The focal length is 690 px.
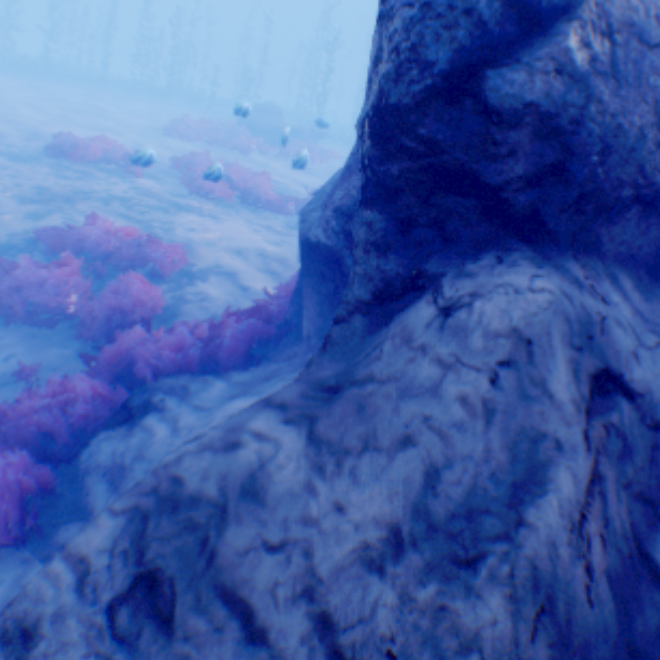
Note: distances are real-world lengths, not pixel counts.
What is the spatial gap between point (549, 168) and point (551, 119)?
0.36 metres

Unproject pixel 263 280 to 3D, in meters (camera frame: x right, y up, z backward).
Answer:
(-1.10, 0.92, -11.84)

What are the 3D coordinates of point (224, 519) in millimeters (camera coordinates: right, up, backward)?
(-578, -1022, -4221)

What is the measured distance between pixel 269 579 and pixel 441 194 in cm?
259

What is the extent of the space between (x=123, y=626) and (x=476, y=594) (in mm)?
1911

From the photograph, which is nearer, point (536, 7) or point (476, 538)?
point (476, 538)

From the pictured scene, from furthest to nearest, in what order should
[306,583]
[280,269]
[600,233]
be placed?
[280,269]
[600,233]
[306,583]

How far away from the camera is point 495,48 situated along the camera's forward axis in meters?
4.24

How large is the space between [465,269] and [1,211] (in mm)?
11446

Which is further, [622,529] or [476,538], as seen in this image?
[622,529]

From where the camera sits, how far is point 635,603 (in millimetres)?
4037

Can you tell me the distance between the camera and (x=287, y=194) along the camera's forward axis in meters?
18.6

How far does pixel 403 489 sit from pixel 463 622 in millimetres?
709

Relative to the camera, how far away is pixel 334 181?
8568 millimetres

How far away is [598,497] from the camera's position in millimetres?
4010

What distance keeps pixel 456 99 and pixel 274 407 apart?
2320 millimetres

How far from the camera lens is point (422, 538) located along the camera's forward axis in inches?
152

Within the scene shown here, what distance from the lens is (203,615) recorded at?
4.01 m

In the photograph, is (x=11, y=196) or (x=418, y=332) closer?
(x=418, y=332)

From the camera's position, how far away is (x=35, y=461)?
23.9 feet

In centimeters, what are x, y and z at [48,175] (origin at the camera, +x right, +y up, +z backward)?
(-648, 368, -1602)

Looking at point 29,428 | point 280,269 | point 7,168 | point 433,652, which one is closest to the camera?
point 433,652

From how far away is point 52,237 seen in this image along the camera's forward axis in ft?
39.8
